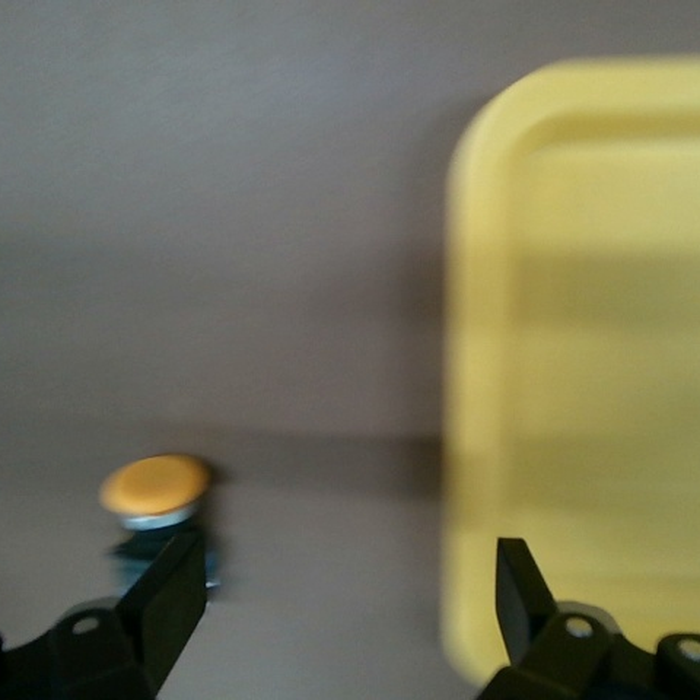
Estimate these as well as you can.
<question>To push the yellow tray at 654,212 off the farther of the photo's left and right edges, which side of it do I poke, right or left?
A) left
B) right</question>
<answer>B</answer>
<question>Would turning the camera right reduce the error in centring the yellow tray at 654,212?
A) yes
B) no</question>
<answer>A</answer>
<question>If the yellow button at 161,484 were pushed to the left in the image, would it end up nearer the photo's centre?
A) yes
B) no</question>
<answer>B</answer>
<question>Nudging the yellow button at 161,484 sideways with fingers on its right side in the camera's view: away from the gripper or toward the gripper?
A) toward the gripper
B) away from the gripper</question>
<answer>B</answer>
